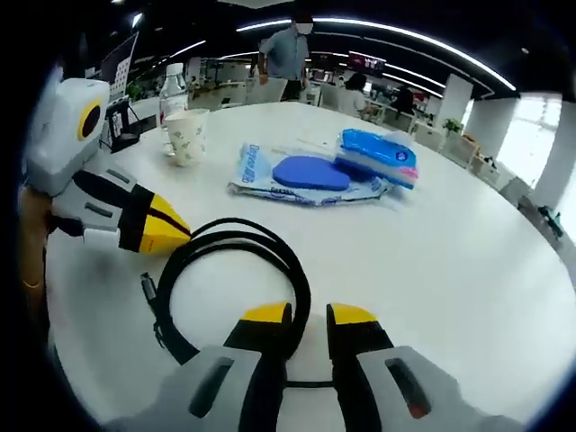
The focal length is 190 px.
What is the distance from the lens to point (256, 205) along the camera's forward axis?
0.737 ft

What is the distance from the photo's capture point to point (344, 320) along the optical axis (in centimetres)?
8.7

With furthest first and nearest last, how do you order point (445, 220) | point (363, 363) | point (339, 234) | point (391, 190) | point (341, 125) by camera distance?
point (341, 125) → point (391, 190) → point (445, 220) → point (339, 234) → point (363, 363)

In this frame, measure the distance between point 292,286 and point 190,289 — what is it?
0.09 metres

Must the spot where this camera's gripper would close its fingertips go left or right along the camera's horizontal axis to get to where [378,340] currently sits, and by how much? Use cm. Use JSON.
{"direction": "right", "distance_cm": 2.1}

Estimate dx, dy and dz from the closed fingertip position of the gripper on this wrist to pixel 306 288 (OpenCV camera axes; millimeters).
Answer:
(-9, -3, 14)

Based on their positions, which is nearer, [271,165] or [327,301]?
[327,301]

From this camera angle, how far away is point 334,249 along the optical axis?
17.9 cm

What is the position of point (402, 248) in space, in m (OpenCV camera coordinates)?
(0.104, 0.030, 0.179)

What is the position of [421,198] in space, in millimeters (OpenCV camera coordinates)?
(184, -34, 254)

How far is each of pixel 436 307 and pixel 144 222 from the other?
26.9cm

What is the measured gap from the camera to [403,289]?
0.14 meters

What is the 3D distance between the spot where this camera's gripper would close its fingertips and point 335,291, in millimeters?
23

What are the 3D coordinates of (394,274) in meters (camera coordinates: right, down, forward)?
(0.084, 0.050, 0.157)

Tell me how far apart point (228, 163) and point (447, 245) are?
1.191ft

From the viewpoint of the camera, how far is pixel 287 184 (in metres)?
0.24

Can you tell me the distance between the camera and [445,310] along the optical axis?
0.12m

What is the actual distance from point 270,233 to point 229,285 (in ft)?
0.21

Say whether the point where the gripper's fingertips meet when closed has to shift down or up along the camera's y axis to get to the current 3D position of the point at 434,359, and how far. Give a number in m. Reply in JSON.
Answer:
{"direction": "down", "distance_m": 0.054}

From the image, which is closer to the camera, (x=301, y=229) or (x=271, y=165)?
(x=301, y=229)

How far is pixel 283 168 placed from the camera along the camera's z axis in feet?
0.87

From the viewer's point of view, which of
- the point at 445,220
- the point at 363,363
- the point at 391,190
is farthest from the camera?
the point at 391,190

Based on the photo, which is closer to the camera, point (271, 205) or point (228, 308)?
point (228, 308)

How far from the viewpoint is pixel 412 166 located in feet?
0.81

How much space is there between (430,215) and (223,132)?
0.54 meters

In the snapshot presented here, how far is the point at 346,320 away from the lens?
86 mm

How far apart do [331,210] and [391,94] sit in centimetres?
253.6
